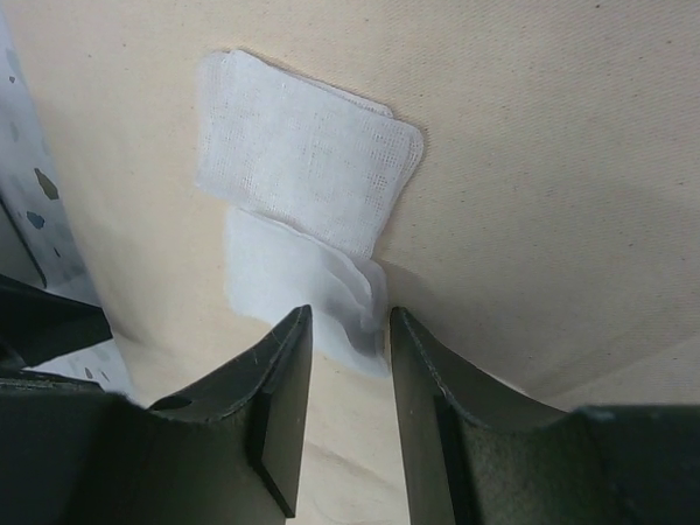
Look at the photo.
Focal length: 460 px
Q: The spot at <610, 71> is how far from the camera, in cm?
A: roughly 9.0 cm
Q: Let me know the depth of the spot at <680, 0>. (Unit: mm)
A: roughly 81 mm
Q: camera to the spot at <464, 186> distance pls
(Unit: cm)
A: roughly 11.7 cm
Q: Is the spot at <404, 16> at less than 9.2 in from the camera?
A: yes
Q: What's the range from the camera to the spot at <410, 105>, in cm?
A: roughly 11.6 cm
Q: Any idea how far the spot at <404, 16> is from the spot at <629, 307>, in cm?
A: roughly 8.7 cm
